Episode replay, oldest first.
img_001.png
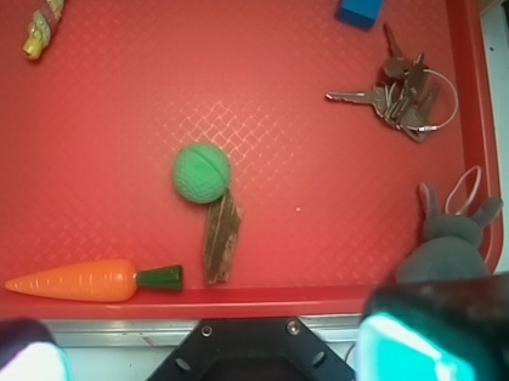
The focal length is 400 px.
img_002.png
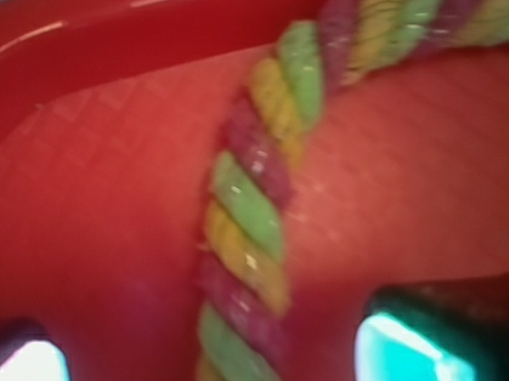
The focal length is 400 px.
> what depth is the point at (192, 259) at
The camera is 8.9 cm from the point at (192, 259).
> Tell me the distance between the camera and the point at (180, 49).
Estimated at 9.0 cm.
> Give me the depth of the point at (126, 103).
9.2 cm.
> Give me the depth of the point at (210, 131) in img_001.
Close to 29.9 cm.
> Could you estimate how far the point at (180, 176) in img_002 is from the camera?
Its depth is about 9.1 cm.
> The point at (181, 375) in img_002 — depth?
Maybe 8.7 cm.
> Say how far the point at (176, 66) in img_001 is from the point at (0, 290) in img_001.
About 21.1 cm, straight-line.
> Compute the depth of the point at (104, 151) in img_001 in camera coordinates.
Looks like 28.9 cm.
